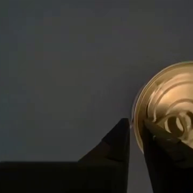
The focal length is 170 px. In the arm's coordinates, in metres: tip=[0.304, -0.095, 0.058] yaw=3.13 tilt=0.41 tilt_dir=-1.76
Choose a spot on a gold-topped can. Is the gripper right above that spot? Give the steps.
Gold-topped can: pixel (190, 110)
Where the gripper would land: (127, 121)
Gap right in the image ≈ 0.037 m
Gap up in the image ≈ 0.010 m
Image right, in the arm's axes = (cos(yaw), sin(yaw)) = (cos(3.13), sin(3.13)) = (-1.000, 0.012)
Image up, in the arm's axes = (-sin(yaw), cos(yaw)) = (-0.012, -1.000)
Move = gap right * image right + gap up * image up = 0.037 * (-1.000, 0.012) + 0.010 * (-0.012, -1.000) = (-0.037, -0.010) m
New position = tip + move = (0.304, -0.095) + (-0.037, -0.010) = (0.267, -0.105) m
Distance to move = sqrt((-0.037)^2 + (-0.010)^2) = 0.038 m
Lined up (within 0.02 m)? 0.038 >= 0.02, so no
